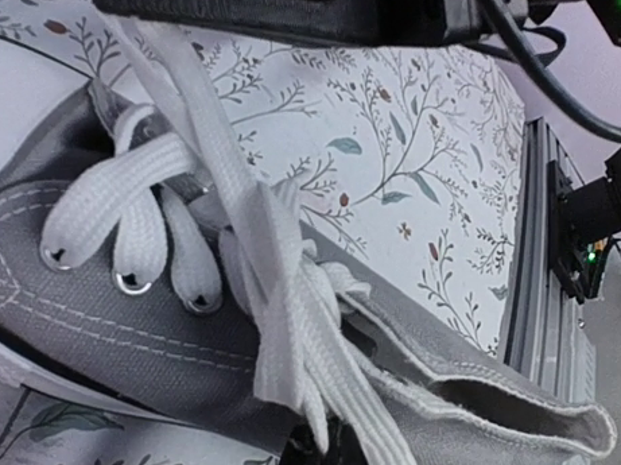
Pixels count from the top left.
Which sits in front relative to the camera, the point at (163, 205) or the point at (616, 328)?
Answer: point at (163, 205)
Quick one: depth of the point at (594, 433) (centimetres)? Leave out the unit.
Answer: 12.6
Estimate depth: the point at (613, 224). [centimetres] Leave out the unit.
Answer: 39.7
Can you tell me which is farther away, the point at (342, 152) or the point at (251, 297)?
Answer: point at (342, 152)
